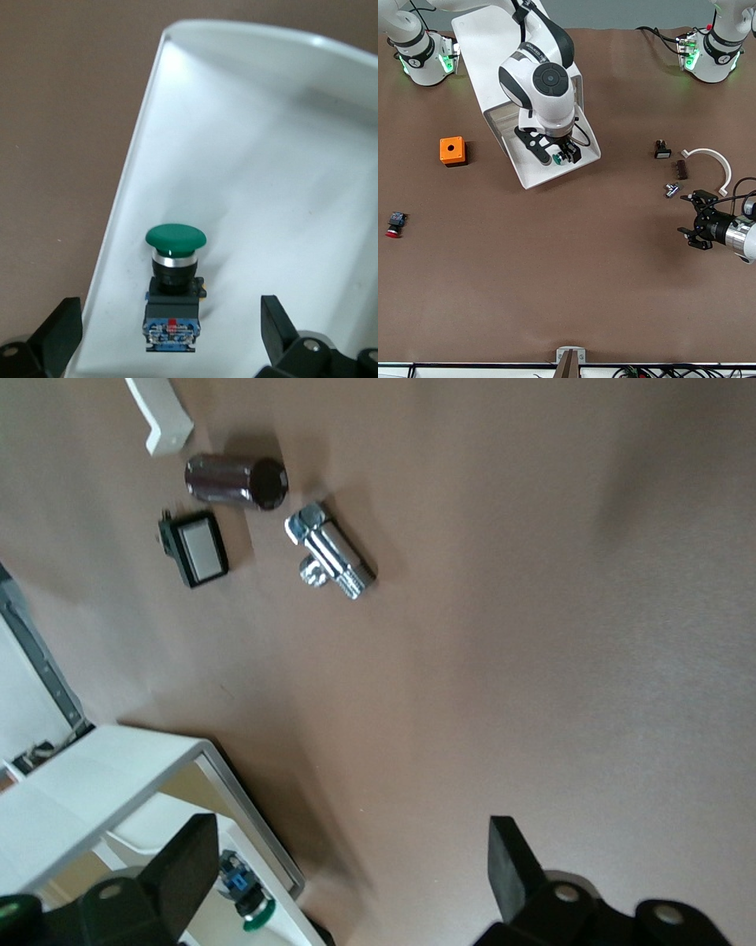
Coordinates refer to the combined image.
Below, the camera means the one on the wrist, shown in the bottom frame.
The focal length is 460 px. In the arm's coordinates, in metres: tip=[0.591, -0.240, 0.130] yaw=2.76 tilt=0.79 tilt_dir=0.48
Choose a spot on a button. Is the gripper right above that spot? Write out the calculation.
Button: at (249, 905)
Going straight down, the gripper lands at: (497, 652)
Gap right in the image ≈ -0.175 m
Gap up in the image ≈ -0.317 m
Image right, in the arm's axes = (cos(yaw), sin(yaw)) = (cos(2.76), sin(2.76)) = (-0.928, 0.372)
Image up, in the arm's axes = (-sin(yaw), cos(yaw)) = (-0.372, -0.928)
Move = gap right × image right + gap up × image up = -0.175 × (-0.928, 0.372) + (-0.317) × (-0.372, -0.928) = (0.280, 0.229) m
Target = tip + move = (0.591, -0.240) + (0.280, 0.229) = (0.871, -0.011) m
Distance to move = √(0.280² + 0.229²) = 0.362 m
Lined up (within 0.02 m)? 0.362 ≥ 0.02, so no
